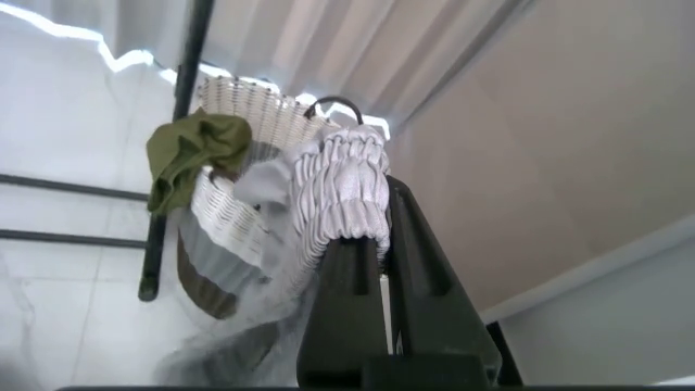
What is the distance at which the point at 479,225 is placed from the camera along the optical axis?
1122 millimetres

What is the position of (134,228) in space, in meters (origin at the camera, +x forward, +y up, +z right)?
(0.898, -0.082, -0.542)

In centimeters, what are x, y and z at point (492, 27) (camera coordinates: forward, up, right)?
(147.0, 72.2, 63.4)

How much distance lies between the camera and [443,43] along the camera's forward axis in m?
1.505

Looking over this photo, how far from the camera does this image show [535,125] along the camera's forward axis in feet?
3.368

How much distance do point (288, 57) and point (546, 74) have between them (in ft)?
3.073

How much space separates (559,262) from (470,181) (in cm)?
37.5

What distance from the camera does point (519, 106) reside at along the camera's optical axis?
3.539ft

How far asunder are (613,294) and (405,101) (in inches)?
46.87

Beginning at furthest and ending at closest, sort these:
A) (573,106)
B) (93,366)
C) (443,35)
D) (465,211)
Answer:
1. (443,35)
2. (465,211)
3. (573,106)
4. (93,366)

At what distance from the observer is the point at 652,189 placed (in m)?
0.778

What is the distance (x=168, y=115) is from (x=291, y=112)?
2.038 ft

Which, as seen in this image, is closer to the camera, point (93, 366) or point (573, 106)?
point (93, 366)

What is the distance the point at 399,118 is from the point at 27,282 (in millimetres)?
1556

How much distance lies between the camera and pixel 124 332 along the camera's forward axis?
0.764 meters

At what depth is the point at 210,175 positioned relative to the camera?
1.851 ft

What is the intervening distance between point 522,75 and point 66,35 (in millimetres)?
1495

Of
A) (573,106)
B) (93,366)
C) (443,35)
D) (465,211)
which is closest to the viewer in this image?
(93,366)

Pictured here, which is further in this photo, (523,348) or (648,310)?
(523,348)

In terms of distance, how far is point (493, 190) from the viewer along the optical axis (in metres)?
1.105

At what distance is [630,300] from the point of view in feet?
2.708

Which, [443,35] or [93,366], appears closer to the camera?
[93,366]

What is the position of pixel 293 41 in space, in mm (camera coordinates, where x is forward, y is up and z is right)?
(1358, 606, -194)
